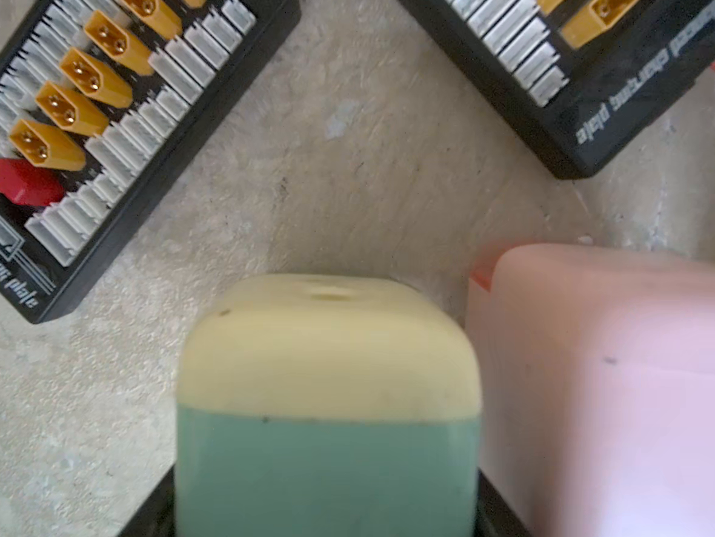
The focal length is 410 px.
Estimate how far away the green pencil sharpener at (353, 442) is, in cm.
6.7
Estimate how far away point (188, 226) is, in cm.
15.6
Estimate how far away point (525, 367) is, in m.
0.087
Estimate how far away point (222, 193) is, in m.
0.154
